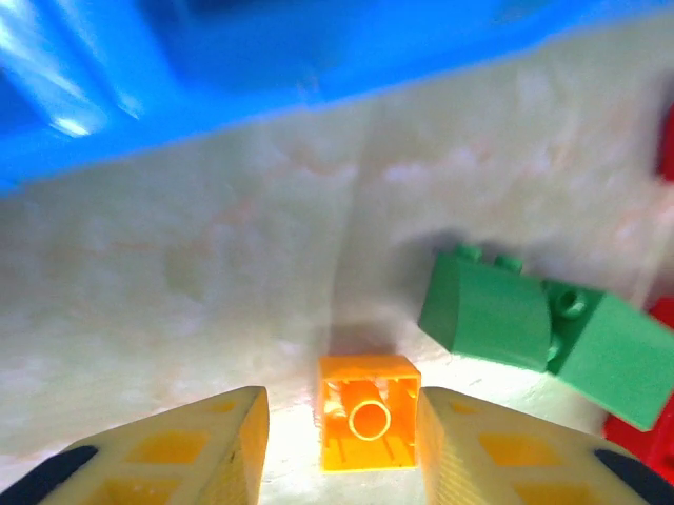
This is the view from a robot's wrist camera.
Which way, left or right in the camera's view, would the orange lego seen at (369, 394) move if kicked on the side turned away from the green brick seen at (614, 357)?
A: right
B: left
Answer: A
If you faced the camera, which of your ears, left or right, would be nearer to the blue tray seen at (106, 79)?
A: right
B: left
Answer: A
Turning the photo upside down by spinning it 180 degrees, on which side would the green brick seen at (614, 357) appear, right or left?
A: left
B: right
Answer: A
